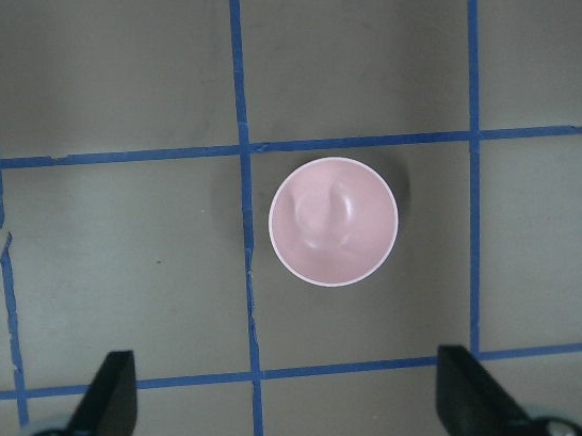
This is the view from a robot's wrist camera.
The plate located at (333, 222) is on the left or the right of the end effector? right
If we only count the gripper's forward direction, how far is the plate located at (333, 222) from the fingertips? 34.7 cm
